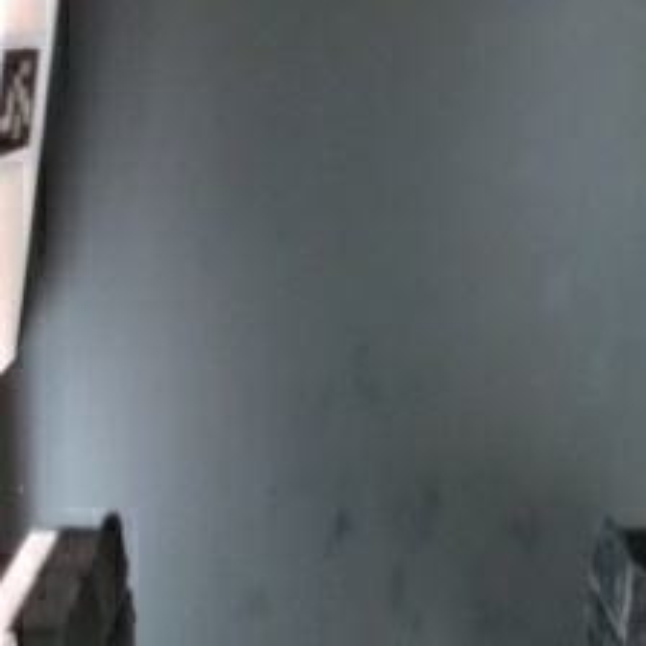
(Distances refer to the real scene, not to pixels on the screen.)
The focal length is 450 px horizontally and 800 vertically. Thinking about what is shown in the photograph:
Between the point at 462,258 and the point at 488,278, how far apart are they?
12mm

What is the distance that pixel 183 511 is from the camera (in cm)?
19.3

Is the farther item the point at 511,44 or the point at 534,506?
the point at 534,506

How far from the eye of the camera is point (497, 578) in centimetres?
20.4

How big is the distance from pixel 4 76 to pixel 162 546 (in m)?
0.116

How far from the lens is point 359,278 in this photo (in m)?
0.179

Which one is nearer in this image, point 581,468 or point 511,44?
point 511,44

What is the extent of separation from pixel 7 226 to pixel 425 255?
0.151m

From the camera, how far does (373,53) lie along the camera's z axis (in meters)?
0.164

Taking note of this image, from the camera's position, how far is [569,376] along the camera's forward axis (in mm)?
188

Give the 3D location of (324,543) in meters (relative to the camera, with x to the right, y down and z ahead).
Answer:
(-0.001, 0.055, 0.199)

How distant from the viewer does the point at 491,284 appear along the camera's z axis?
7.11 inches

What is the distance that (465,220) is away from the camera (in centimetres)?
17.6

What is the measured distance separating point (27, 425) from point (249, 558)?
3.72 inches

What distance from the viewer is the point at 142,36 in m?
0.160

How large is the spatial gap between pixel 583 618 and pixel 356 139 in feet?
0.532

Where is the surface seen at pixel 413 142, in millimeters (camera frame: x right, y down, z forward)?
(32, -37, 170)

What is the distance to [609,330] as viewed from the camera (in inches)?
7.30

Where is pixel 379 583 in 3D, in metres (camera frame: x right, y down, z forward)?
(0.023, 0.067, 0.203)

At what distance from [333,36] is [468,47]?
0.161ft

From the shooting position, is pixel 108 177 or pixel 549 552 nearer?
pixel 108 177
